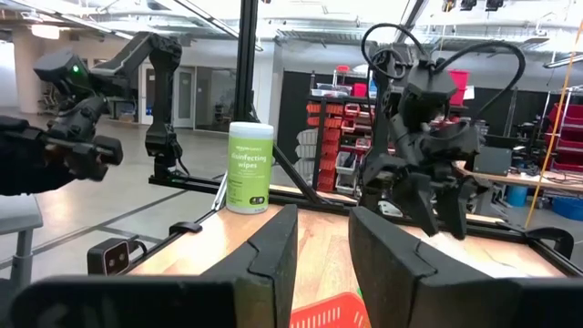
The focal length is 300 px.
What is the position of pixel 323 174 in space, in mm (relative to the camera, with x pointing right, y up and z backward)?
(295, -88, -2806)

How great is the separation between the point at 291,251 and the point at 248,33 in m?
0.742

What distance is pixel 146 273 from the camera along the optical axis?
0.439 meters

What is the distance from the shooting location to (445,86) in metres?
0.395

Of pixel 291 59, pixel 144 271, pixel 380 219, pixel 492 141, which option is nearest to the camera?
pixel 380 219

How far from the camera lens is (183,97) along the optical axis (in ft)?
17.704

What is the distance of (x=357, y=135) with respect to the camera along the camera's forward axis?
2741 millimetres

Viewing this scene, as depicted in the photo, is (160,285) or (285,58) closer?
(160,285)

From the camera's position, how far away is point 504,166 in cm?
215.8

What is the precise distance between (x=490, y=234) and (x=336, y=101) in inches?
82.97

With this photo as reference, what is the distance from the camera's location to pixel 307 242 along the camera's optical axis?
0.597 meters

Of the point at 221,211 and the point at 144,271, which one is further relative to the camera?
the point at 221,211

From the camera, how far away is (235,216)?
68.9 cm

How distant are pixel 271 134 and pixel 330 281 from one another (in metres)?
0.359

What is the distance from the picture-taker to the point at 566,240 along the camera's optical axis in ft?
2.215

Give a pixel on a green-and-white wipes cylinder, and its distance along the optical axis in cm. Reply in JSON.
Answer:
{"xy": [248, 166], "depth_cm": 68.0}

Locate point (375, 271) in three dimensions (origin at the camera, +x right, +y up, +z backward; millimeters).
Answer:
(22, -29, -79)

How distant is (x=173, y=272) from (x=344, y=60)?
17.322ft
